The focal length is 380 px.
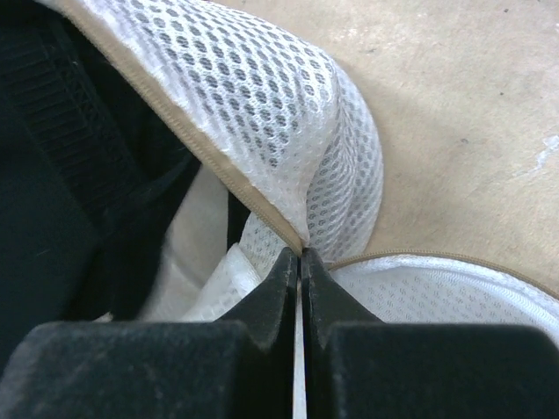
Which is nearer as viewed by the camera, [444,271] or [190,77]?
[190,77]

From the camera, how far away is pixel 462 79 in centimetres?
18.0

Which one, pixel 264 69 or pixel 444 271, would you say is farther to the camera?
pixel 444 271

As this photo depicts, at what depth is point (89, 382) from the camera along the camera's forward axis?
1.26 inches

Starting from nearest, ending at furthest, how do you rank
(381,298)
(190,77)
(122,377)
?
(122,377), (190,77), (381,298)

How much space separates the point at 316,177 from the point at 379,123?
0.07 metres

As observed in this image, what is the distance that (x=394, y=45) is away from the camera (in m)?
0.20

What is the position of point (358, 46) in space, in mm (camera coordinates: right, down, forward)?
(44, -91, 210)

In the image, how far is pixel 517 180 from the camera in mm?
166

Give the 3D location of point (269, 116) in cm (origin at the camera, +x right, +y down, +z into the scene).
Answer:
(-0.3, -2.8, 11.8)

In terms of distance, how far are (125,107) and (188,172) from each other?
0.04 metres

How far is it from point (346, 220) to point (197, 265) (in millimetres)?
80

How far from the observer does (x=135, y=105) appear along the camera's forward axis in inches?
7.66

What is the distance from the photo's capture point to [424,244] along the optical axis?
7.40 inches

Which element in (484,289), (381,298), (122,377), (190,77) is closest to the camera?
(122,377)

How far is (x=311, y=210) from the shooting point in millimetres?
153

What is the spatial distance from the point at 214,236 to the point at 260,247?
0.156ft

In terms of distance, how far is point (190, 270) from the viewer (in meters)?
0.20

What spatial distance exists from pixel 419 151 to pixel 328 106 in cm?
8.2

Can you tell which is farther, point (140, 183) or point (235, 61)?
point (140, 183)

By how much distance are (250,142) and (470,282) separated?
11.9cm

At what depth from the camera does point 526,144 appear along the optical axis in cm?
16.5

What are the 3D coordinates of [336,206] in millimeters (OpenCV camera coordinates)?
(24, -1, 160)
